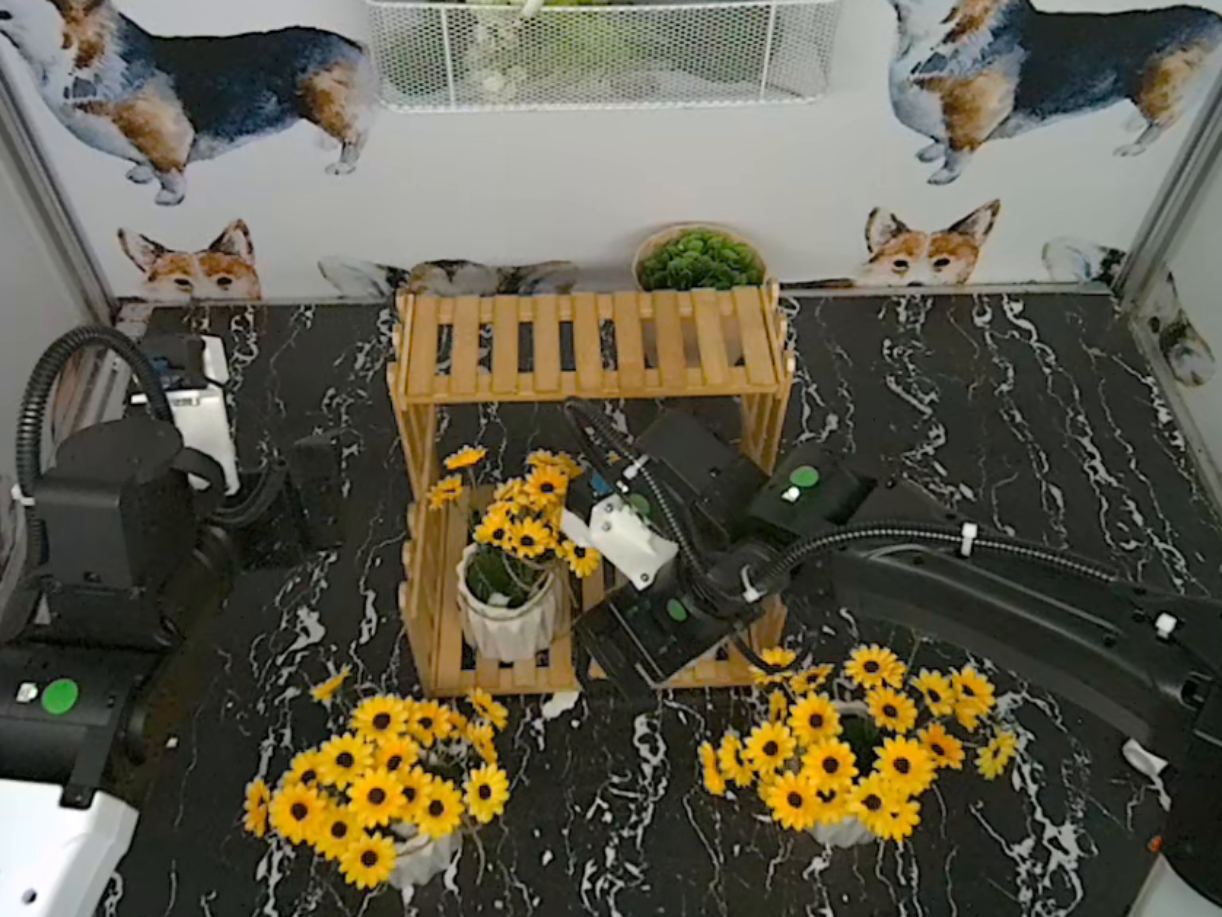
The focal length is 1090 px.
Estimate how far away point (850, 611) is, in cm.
57.6
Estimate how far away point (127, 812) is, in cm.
47.7
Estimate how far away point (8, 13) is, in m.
0.995
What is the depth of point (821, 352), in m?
1.199
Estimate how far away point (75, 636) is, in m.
0.521
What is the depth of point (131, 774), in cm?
48.1
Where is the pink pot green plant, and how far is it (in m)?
(683, 255), 1.112 m
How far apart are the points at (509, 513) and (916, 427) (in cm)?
49.7
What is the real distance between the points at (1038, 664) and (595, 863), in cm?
45.8
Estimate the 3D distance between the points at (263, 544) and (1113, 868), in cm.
69.8
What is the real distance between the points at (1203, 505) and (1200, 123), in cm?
38.6
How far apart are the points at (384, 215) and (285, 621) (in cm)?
45.6
